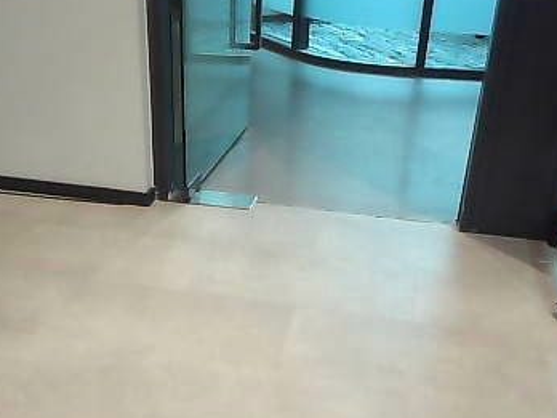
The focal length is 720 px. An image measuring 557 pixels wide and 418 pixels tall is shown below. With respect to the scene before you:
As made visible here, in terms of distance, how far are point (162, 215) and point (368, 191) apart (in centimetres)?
78.1

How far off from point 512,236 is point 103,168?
1395mm

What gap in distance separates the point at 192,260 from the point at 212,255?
6.8cm

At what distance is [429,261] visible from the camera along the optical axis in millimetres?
2220

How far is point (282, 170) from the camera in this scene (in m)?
2.90

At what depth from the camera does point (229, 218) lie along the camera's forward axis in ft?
8.09

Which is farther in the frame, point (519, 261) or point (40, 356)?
point (519, 261)

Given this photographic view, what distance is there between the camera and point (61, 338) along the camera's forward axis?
1.74 meters

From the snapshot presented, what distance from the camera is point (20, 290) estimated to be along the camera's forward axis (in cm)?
195.6

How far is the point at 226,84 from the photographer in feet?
9.91

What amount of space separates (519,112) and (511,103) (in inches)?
1.49

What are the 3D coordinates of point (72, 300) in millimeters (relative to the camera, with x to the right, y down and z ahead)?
(-555, 246, 1920)

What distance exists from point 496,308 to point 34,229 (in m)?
1.44

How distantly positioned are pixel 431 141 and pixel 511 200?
949mm

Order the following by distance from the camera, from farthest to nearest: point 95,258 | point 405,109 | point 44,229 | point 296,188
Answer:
point 405,109
point 296,188
point 44,229
point 95,258

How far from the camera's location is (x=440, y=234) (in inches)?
94.42

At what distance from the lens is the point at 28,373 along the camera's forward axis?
1611 mm

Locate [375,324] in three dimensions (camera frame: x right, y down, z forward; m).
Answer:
(0.249, 0.297, 1.870)

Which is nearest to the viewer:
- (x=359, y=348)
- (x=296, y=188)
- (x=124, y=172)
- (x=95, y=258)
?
(x=359, y=348)

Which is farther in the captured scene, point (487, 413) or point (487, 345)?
point (487, 345)

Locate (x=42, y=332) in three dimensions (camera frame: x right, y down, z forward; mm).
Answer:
(-590, 308, 1771)

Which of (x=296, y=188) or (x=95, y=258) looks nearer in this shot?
(x=95, y=258)

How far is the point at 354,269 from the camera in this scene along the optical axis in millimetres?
2144
